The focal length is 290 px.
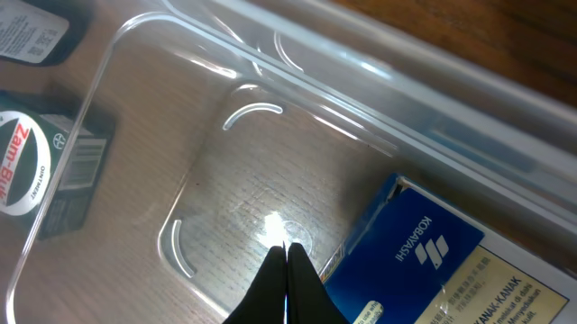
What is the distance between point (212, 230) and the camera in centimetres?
15.2

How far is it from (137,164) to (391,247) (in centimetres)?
13.8

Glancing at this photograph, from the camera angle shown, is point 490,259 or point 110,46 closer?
point 490,259

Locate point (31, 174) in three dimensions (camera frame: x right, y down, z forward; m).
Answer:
(-0.132, 0.007, 0.150)

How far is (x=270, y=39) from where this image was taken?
139mm

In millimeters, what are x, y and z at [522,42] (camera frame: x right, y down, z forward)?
(91, -45, 111)

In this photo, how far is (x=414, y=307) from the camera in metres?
0.094

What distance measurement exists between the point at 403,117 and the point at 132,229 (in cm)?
15.5

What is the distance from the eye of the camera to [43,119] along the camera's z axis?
151 millimetres

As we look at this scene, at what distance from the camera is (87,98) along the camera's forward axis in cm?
17.2

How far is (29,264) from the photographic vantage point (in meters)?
0.191

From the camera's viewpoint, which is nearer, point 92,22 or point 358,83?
point 358,83

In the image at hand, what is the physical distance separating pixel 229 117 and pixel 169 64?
4.6 cm

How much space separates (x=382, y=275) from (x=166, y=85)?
5.42 inches

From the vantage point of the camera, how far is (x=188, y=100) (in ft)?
0.501

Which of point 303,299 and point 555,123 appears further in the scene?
point 555,123

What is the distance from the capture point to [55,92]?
17.9cm

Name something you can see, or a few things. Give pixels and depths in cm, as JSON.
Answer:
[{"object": "blue box", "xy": [424, 261], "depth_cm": 9.4}]
